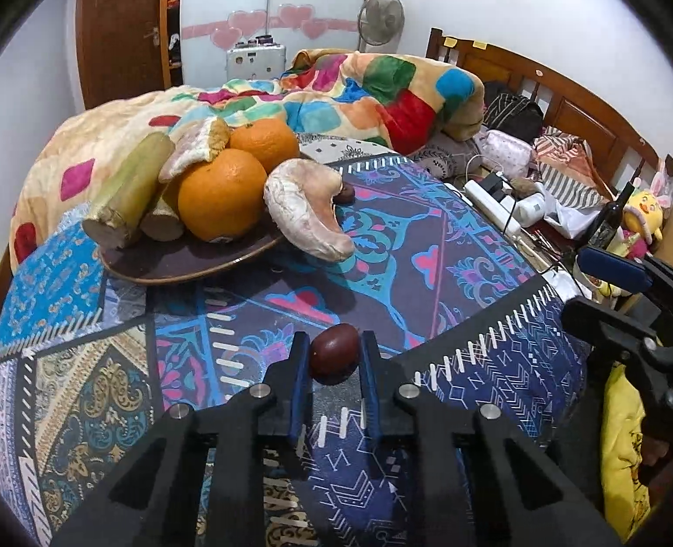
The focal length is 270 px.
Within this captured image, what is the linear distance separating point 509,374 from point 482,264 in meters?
0.087

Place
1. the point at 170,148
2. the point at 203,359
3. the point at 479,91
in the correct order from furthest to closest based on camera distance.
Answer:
the point at 479,91 > the point at 170,148 > the point at 203,359

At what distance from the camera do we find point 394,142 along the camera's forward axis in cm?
52.3

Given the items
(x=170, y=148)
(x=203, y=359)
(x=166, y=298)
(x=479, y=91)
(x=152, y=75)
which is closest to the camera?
(x=203, y=359)

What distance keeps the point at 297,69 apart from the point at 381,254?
1.093 m

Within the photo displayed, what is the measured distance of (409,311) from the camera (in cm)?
15.1

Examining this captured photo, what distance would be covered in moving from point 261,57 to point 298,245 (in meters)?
1.689

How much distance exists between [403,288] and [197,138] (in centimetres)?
16.8

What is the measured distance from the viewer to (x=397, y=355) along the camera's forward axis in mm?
132

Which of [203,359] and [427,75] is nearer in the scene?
[203,359]

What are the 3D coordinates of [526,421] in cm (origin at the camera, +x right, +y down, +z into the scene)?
(10.4, 8.1, 10.3)

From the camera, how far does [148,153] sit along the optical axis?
0.459 feet

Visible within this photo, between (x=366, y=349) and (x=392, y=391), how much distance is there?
2.6cm

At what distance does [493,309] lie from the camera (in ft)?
0.508

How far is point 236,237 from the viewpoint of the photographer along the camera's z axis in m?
0.160

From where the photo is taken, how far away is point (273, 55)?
3.857ft

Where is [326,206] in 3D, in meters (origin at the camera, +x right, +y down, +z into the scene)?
(-0.006, -0.039, 0.155)

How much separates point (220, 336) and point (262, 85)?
1.014 meters

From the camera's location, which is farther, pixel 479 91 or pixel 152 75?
pixel 152 75

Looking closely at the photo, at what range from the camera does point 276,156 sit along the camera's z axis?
0.186 m

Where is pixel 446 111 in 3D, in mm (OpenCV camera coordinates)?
(252, -370, 499)

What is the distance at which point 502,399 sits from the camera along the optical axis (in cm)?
11.3
